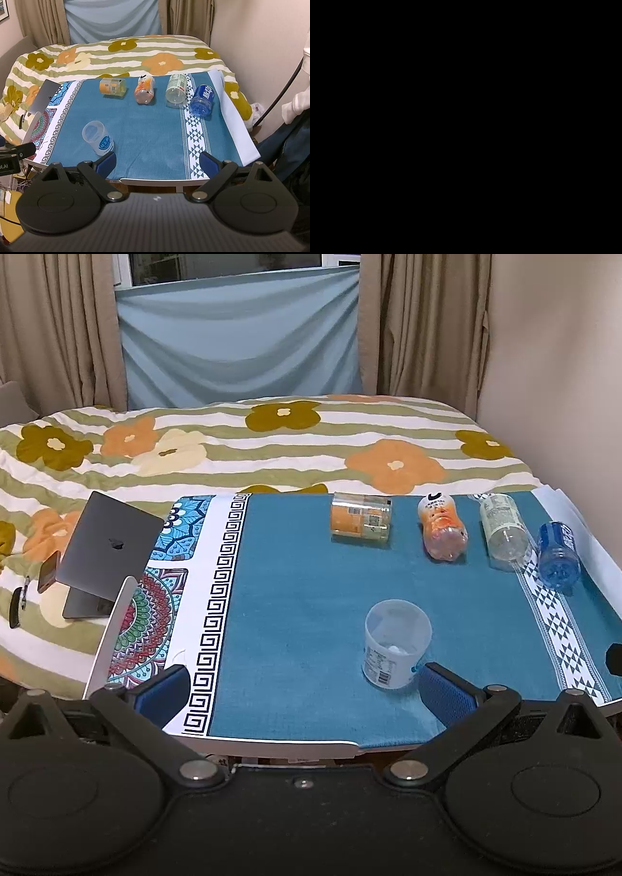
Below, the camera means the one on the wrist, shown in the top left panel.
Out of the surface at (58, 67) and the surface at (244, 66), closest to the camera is the surface at (244, 66).
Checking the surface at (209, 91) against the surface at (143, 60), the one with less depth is the surface at (209, 91).
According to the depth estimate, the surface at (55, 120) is 43.2 centimetres from the camera.
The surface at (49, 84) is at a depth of 73.9 centimetres.
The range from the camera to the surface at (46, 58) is 105.3 centimetres.
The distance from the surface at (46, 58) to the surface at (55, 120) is 115.8 centimetres.
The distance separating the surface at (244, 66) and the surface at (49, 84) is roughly 139.2 centimetres.
